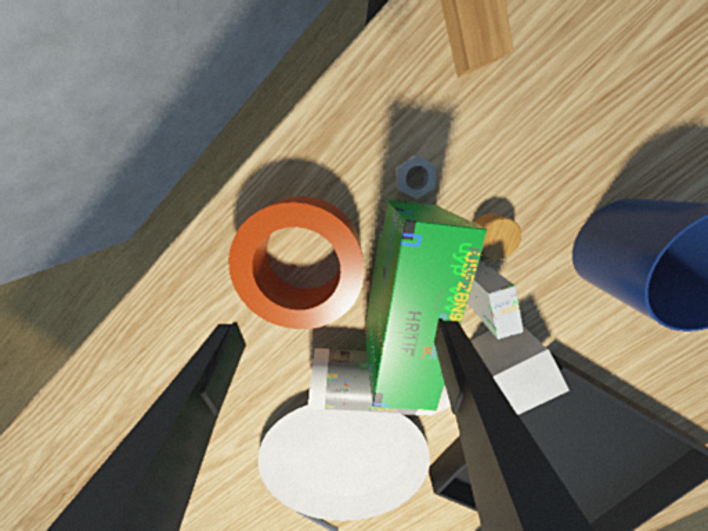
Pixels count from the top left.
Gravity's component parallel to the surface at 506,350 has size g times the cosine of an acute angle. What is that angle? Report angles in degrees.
0
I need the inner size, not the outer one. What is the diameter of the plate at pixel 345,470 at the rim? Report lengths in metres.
0.216
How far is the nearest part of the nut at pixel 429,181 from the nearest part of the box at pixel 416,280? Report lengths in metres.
0.005
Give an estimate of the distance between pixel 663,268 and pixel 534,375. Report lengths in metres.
0.171
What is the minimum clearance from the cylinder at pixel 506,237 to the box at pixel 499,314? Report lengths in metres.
0.007
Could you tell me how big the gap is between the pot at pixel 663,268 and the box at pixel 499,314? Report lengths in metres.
0.088
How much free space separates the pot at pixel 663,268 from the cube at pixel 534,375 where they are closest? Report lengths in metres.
0.075
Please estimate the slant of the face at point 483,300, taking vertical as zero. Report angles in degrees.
0
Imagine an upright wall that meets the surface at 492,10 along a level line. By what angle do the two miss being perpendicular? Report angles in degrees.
0
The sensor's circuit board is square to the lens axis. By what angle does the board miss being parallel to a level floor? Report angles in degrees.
20
